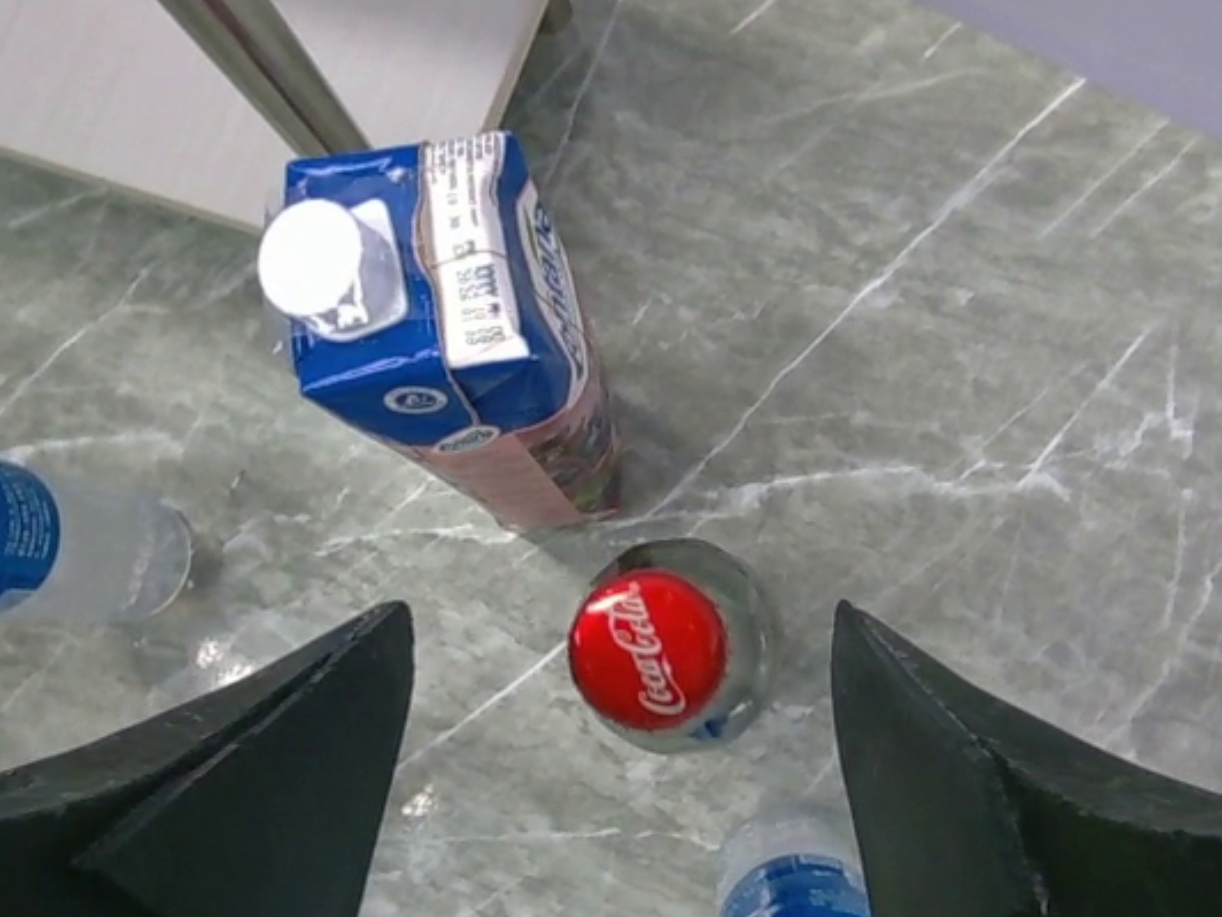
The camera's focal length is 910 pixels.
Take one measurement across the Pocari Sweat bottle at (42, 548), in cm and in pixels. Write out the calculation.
True size ≈ 5.8 cm
Opposite edges: (40, 617), (45, 479)
Apparent size = √((45 − 40)² + (617 − 479)²) = 138 px
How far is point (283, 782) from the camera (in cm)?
9.9
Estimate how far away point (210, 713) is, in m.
0.096
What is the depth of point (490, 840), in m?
0.426
